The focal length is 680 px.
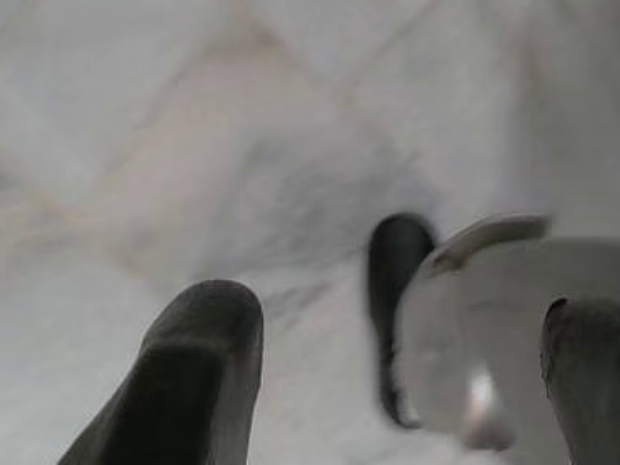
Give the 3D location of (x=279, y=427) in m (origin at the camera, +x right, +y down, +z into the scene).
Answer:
(-0.028, 0.180, 0.620)

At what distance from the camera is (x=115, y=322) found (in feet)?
2.033

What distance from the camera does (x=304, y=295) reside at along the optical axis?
615 millimetres

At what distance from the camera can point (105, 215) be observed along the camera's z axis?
2.021 feet

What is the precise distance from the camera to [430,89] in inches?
23.92

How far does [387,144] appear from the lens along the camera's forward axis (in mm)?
609

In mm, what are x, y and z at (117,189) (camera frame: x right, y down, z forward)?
(-171, -38, 615)

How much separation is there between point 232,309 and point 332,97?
53.6 cm

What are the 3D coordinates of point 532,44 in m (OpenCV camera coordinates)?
(0.201, -0.170, 0.606)

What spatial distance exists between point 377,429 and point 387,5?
38.4 centimetres

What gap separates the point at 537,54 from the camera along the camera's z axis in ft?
1.987

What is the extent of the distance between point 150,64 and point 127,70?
0.021m

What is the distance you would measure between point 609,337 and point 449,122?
543 mm

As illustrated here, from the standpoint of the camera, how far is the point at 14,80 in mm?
613

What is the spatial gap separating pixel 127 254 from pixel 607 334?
569 millimetres

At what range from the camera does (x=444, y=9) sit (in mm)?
605

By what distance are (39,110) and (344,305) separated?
1.058 ft

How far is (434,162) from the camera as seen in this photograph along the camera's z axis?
0.610 meters
